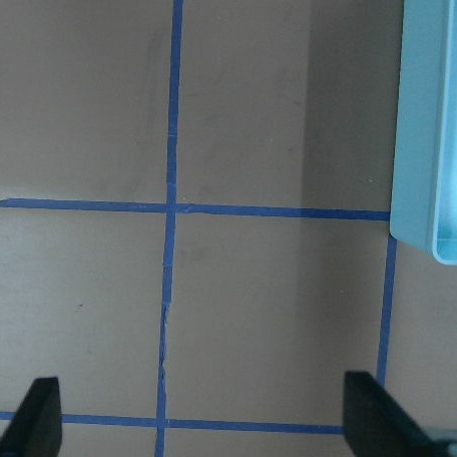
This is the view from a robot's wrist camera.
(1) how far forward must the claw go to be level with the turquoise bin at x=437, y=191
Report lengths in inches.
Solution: 9.5in
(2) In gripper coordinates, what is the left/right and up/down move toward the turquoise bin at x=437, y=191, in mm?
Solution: right by 221mm, then up by 57mm
